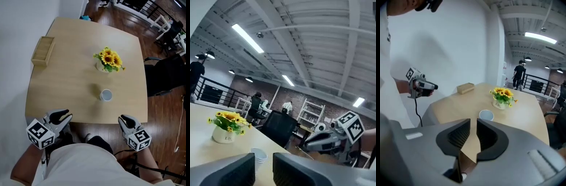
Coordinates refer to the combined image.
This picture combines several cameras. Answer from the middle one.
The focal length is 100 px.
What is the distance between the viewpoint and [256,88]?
14.458 ft

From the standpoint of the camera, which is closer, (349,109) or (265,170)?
(265,170)

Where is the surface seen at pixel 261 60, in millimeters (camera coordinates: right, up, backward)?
(-848, 1329, -3869)

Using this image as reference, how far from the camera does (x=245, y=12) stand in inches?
75.68

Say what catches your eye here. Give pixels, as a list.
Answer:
- cup [258,156]

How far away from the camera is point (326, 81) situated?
12.930ft

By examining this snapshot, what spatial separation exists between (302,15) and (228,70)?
4046mm

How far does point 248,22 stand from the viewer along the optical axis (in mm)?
2270

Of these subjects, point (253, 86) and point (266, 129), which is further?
point (253, 86)

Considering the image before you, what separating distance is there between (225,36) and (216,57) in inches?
53.13

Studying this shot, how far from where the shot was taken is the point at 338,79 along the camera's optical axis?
3.412 metres

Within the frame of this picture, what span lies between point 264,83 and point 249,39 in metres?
2.562

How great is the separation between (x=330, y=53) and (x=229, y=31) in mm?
3127

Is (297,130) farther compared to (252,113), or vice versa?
(297,130)

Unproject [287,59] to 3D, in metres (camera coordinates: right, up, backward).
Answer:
(0.193, 1.196, -3.441)

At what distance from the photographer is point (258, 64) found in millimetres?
4276

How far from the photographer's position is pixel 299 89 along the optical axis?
178.38 inches

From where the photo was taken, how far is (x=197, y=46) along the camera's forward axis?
3252mm
